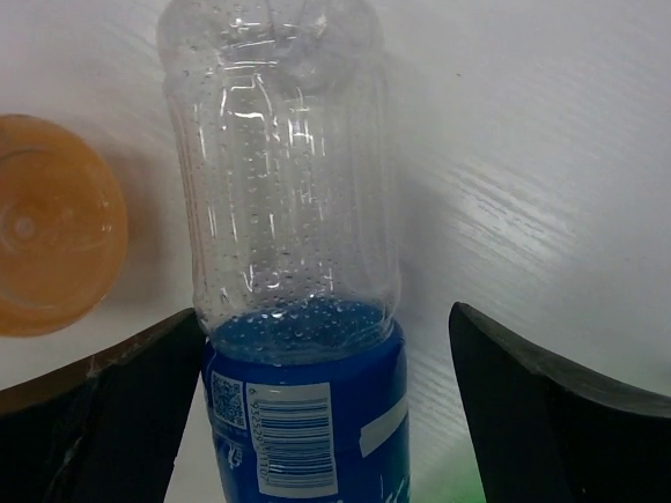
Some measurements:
From the viewpoint of this shot, is pixel [317, 427] under 30 cm away? Answer yes or no. -> Yes.
How far away from the viewer does pixel [69, 56] sit? Tell me briefly. -> Roughly 16.8 cm.
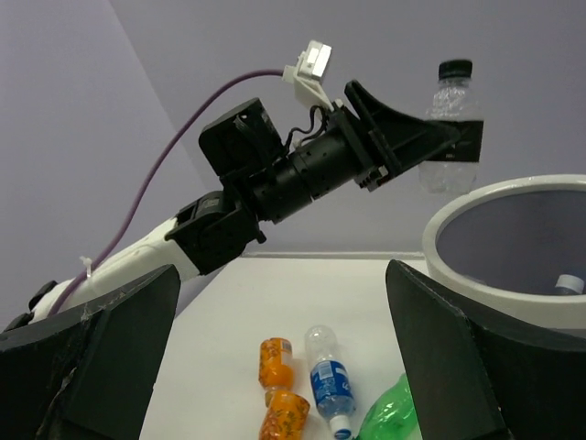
From the viewpoint of this shot, is pixel [293, 240] under 49 cm away? Answer yes or no. -> No.
How far away from the viewer does pixel [149, 370] sit? Tell me briefly. -> Roughly 11.8 cm.
